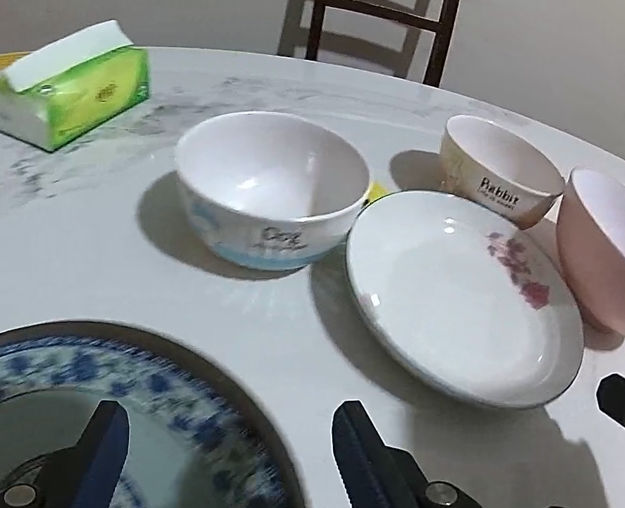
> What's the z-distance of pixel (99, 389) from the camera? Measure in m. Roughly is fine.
0.17m
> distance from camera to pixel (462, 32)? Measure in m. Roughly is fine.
1.07m
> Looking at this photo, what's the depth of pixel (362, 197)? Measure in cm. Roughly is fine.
23cm
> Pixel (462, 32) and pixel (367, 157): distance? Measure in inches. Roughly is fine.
37in
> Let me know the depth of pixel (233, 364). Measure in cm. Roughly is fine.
21cm
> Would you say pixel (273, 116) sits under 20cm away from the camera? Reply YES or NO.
NO
